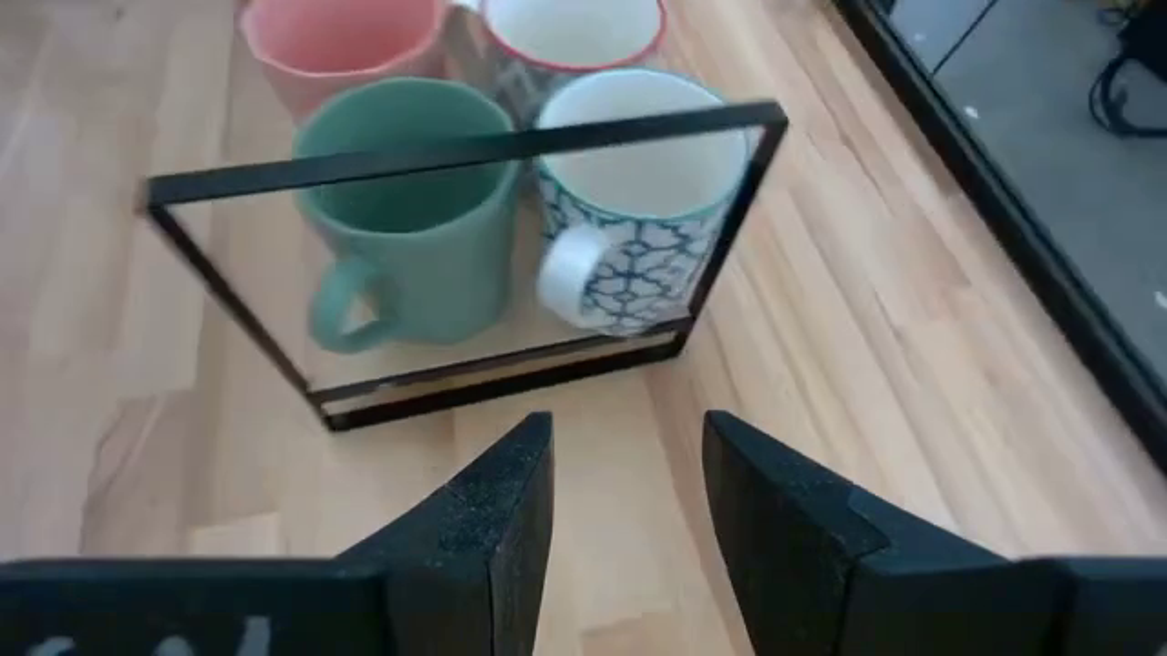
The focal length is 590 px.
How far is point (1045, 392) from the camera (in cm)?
36.0
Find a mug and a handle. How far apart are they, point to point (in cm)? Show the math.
Mug: pixel (414, 228), depth ≈ 22.9 cm
Handle: pixel (580, 245), depth ≈ 21.6 cm
Gap in the image plane ≈ 6.5 cm
Depth gap = 22.9 - 21.6 = 1.3 cm
Straight-line distance = sqrt(gap in the image plane^2 + depth gap^2) = sqrt(6.5^2 + 1.3^2) = 6.6 cm
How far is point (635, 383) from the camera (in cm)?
34.5
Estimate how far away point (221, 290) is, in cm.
20.4
